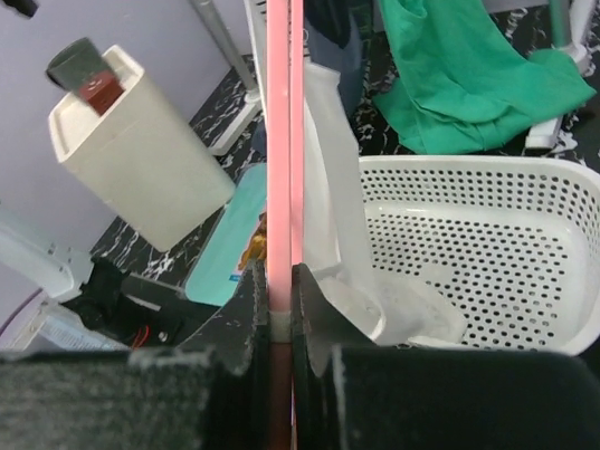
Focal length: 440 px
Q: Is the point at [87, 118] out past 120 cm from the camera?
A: No.
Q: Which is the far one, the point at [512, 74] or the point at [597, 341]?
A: The point at [512, 74] is further away.
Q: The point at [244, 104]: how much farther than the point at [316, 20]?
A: Approximately 44.6 cm.
